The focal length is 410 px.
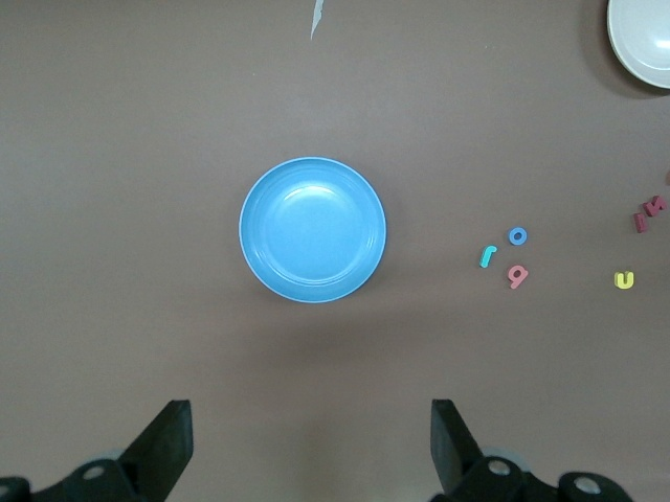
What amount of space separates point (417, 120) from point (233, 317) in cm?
37.7

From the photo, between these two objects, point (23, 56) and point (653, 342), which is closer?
point (23, 56)

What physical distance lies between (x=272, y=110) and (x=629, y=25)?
47.2cm

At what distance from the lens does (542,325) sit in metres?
0.59

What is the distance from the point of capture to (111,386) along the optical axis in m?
0.61

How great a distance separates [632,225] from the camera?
0.57 metres

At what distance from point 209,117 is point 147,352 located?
352mm

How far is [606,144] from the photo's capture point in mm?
551

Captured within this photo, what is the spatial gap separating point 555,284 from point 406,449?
1.096ft

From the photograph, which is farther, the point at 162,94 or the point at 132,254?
the point at 132,254

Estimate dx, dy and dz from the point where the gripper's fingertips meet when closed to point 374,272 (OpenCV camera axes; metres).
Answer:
(0.062, -0.038, 0.416)

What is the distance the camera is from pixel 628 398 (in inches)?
24.15

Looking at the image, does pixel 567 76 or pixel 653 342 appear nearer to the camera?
pixel 567 76

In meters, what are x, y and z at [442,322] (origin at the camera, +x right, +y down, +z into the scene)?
(0.152, 0.098, 0.592)

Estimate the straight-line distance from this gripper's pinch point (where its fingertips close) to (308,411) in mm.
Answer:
483

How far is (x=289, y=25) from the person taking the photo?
20.57 inches

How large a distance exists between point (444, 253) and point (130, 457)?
0.51 meters

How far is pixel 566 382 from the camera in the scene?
1.996 feet

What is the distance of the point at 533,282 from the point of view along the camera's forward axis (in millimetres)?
584

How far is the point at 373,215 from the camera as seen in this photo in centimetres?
55.1

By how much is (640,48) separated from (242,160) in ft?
1.77

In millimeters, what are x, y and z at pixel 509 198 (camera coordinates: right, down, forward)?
(238, -80, 563)

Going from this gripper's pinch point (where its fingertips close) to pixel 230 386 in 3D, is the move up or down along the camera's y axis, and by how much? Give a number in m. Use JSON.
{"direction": "down", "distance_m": 0.134}

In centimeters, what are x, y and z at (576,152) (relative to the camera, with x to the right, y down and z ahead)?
(32.7, -14.2, 55.3)

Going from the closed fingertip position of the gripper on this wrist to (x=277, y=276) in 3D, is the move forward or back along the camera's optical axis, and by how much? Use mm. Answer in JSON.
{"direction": "forward", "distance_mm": 403}
